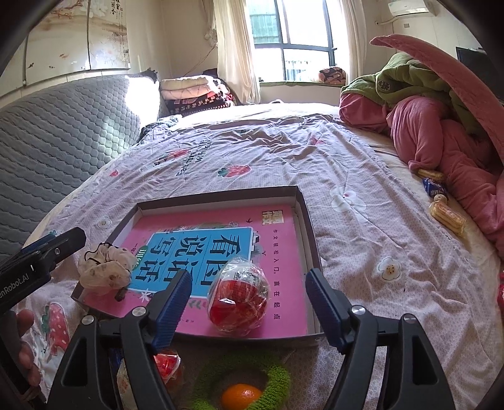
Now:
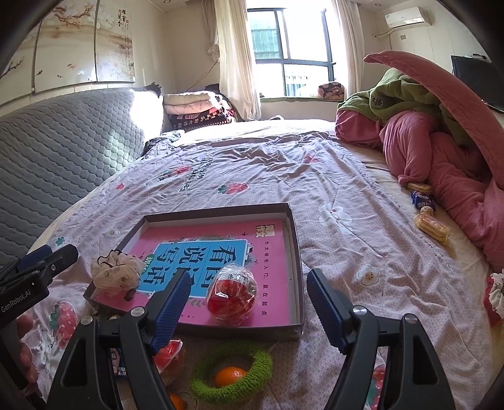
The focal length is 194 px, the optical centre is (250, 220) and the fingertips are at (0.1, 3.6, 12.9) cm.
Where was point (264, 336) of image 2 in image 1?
[277, 345]
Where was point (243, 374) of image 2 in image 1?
[255, 394]
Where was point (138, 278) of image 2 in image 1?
[128, 275]
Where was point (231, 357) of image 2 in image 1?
[239, 371]
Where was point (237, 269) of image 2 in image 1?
[245, 265]
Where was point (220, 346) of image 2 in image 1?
[226, 359]
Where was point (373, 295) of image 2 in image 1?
[395, 291]
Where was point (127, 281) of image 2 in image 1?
[116, 280]
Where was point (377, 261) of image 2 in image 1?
[397, 253]
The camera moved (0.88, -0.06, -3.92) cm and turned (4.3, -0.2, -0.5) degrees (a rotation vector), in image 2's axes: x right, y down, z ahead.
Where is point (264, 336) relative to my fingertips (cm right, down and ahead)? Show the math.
Same point in image 1: (277, 345)
Lens distortion: too large to triangulate
Depth ≈ 16.1 cm
Right of the camera ≈ 1.3 cm
Down from the camera ≈ 11.0 cm
Offset = (right, down, depth) − fingertips = (1.3, 11.0, 16.1) − (0.1, 3.6, 12.9) = (1.2, 7.4, 3.2) cm
Between the fingers? no
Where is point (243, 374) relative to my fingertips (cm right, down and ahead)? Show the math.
Same point in image 1: (255, 394)
Lens distortion: too large to triangulate
Depth ≈ 12.5 cm
Right of the camera ≈ -0.6 cm
Down from the camera ≈ 12.8 cm
Offset = (right, down, depth) − fingertips = (-0.6, 12.8, 12.5) − (0.1, 3.6, 12.9) = (-0.7, 9.2, -0.4) cm
Between the fingers? no
